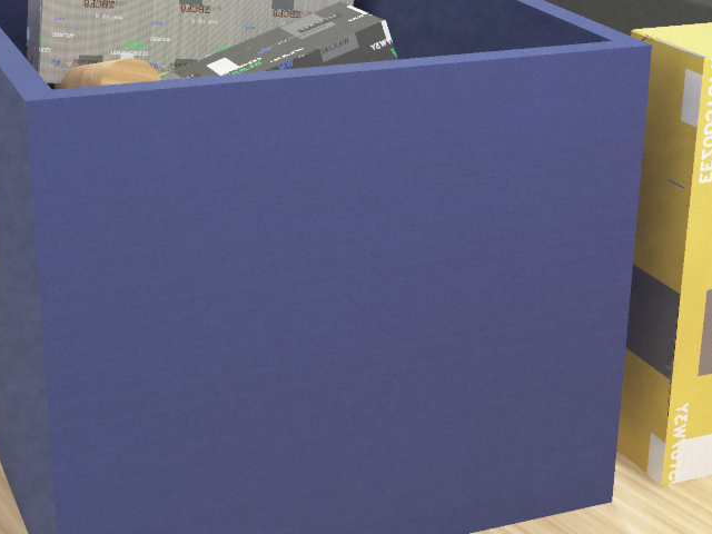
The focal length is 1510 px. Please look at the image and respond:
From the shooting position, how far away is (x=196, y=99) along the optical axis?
559mm

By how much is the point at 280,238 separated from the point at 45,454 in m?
0.128

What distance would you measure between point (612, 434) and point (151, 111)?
274 mm

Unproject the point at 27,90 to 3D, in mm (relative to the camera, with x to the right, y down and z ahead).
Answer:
(-119, -64, 547)

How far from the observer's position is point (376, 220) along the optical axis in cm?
60.6

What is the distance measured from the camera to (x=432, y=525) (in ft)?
2.207

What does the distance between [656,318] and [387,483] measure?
0.154 metres

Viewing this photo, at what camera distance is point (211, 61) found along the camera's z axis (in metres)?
0.709

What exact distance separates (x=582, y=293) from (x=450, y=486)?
0.342 ft

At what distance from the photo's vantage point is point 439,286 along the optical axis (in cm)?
62.9

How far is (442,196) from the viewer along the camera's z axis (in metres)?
0.614

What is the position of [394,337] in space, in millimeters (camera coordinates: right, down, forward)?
(16, 30, 630)

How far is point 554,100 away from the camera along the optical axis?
2.029ft

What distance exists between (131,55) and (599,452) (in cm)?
33.5

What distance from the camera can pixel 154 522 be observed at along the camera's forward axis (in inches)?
24.27

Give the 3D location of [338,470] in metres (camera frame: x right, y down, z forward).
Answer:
(-0.007, 0.087, 0.643)

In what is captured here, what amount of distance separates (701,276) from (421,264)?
0.479ft

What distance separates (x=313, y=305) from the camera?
1.998 ft
